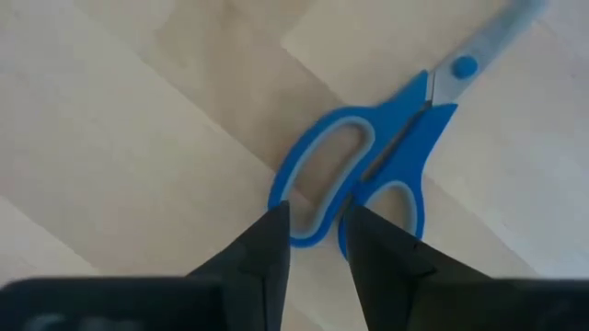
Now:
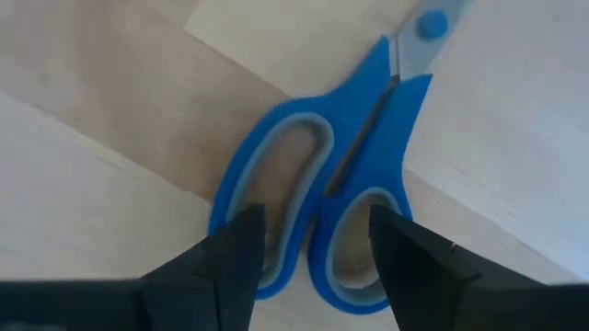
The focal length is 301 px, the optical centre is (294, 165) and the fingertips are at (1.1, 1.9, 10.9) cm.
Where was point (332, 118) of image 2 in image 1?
[376, 124]
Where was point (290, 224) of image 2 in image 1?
[328, 200]
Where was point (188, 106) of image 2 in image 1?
[271, 99]
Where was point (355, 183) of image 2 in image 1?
[384, 175]
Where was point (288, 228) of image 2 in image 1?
[326, 202]
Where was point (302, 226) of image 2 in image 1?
[339, 199]
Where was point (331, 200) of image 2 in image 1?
[364, 185]
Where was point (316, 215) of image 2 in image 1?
[351, 193]
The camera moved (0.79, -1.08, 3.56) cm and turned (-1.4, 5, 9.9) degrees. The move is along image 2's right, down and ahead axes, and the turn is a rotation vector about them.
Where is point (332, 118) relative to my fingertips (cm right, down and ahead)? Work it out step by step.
Same point in image 1: (376, 124)
Lens distortion: small
Without the rotation = (376, 124) rotated by (1.4, -5, -9.9) degrees = (340, 106)
Parallax in y = 106 - 118 = -12 px
Pixels from centre = 106 - 165 = -59 px
Depth = (focal length * move down - pixels from centre * move ahead) / parallax = (301 * (-1.08) - (-59) * 3.56) / (-12) = (-325.08 - (-210.04)) / (-12) = -115.04 / (-12) = 9.6 cm
Right of the camera = (x - centre x) * depth / focal length = (332 - 294) * 9.6 / 301 = 1.2 cm
Down from the camera = (y - centre y) * depth / focal length = (118 - 165) * 9.6 / 301 = -1.5 cm
Offset = (right, down, depth) - fingertips = (1.2, -1.5, 9.6) - (1.1, 1.9, 10.9) = (0.1, -3.4, -1.3) cm
Is that point where the fingertips would close? no
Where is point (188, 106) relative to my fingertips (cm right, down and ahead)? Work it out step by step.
Same point in image 1: (271, 99)
Lens distortion: small
Without the rotation = (271, 99) rotated by (1.4, -5, -9.9) degrees = (232, 98)
Parallax in x = 232 - 188 = 44 px
Pixels from centre = 232 - 294 = -62 px
Depth = (focal length * move right - pixels from centre * move ahead) / parallax = (301 * 0.79 - (-62) * 3.56) / 44 = (237.79 - (-220.72)) / 44 = 458.51 / 44 = 10.4 cm
Right of the camera = (x - centre x) * depth / focal length = (188 - 294) * 10.4 / 301 = -3.7 cm
Down from the camera = (y - centre y) * depth / focal length = (106 - 165) * 10.4 / 301 = -2.0 cm
Offset = (right, down, depth) - fingertips = (-3.7, -2.0, 10.4) - (1.1, 1.9, 10.9) = (-4.8, -3.9, -0.5) cm
Is that point where the fingertips would close? no
